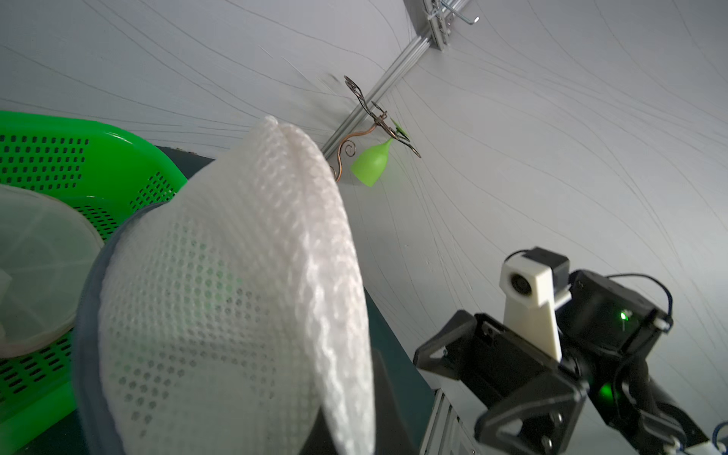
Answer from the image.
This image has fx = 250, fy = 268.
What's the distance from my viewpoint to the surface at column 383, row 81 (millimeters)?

757

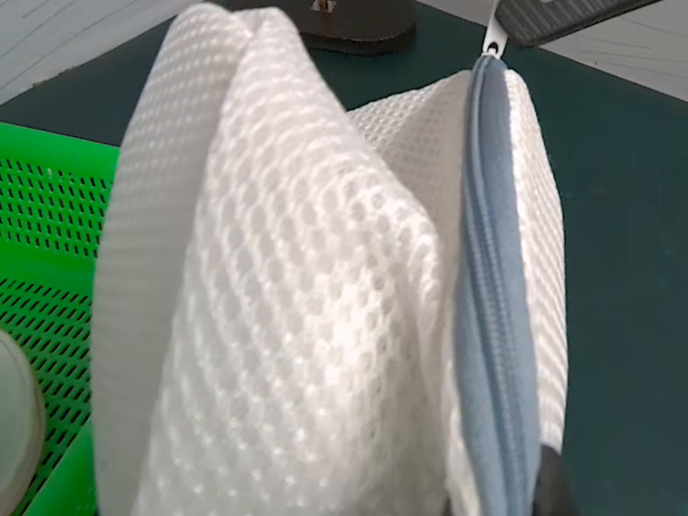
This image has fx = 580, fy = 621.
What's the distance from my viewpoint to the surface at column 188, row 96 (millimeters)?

127

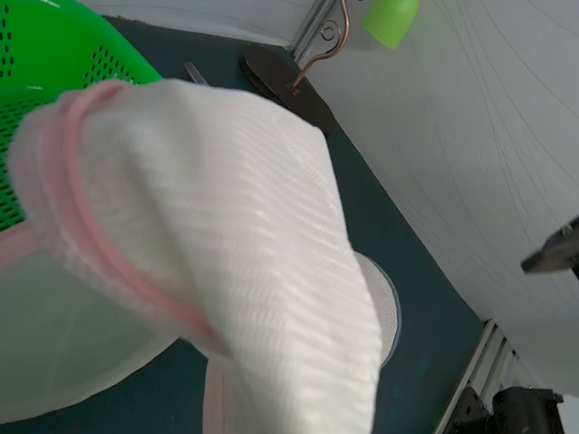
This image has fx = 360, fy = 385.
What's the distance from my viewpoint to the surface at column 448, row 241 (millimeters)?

725

